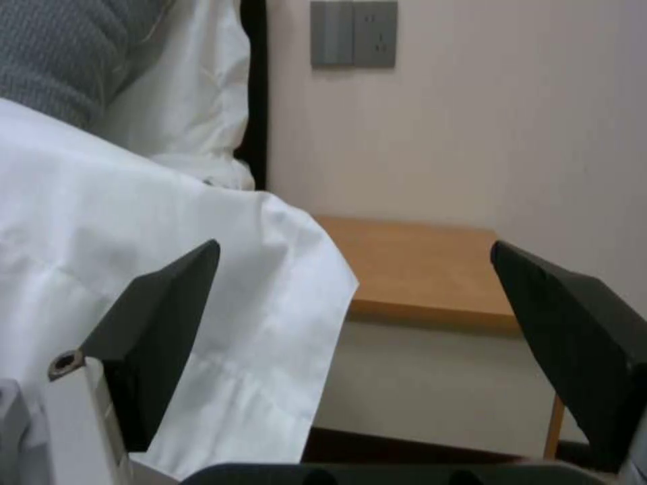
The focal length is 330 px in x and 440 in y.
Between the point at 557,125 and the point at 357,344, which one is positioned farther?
the point at 557,125

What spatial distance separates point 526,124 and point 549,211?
0.149 metres

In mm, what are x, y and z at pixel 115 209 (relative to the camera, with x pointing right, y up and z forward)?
(-96, 11, 152)

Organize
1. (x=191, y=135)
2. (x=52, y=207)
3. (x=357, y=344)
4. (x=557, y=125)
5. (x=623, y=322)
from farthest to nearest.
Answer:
1. (x=557, y=125)
2. (x=191, y=135)
3. (x=357, y=344)
4. (x=52, y=207)
5. (x=623, y=322)

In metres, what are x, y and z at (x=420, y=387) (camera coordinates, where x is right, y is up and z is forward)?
(0.127, -0.144, 0.432)

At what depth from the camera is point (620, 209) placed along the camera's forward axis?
0.672 meters

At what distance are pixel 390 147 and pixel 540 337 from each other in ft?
2.080

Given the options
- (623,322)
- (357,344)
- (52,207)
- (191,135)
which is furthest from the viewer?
(191,135)

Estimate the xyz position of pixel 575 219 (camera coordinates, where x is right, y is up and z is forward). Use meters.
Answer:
(0.527, 0.035, 0.687)

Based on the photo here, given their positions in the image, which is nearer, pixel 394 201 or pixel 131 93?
pixel 131 93

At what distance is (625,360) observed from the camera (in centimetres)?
7.0

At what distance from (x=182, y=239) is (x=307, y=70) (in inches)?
23.30

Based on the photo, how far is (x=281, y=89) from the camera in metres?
0.703

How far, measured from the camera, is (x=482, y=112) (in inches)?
26.20

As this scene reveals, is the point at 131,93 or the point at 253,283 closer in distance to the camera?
the point at 253,283

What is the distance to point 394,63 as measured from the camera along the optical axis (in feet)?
2.186

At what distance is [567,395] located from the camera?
8.7 cm

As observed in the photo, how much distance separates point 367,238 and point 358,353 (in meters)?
0.220

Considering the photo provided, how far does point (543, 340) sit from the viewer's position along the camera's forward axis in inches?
3.77

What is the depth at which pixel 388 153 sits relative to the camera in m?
0.705

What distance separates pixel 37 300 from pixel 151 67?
429mm

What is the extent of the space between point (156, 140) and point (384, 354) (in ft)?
1.301

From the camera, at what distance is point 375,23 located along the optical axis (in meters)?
0.652
